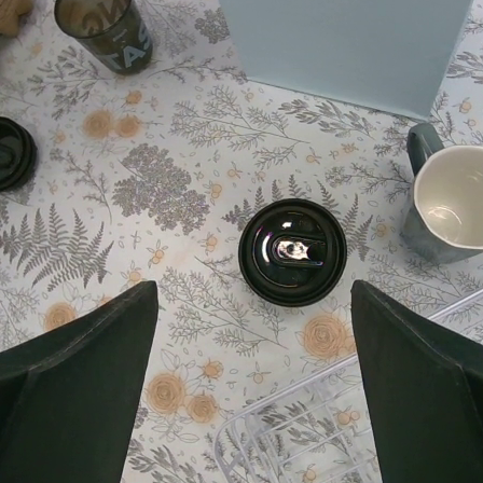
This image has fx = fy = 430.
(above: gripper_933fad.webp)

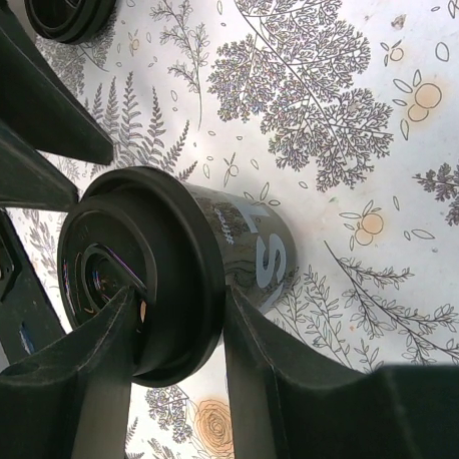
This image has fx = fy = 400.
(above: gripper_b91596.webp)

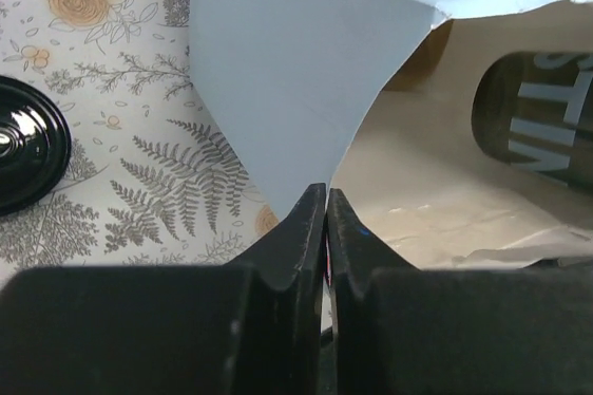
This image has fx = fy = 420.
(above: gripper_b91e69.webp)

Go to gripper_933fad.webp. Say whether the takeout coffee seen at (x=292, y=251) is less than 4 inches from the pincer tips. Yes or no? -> No.
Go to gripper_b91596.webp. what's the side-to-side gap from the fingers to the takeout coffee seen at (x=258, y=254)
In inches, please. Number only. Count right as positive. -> 1.3
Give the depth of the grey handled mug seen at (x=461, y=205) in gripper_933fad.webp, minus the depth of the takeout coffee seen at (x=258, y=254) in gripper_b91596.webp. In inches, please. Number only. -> 7.4
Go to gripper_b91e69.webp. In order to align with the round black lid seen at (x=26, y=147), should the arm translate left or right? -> left
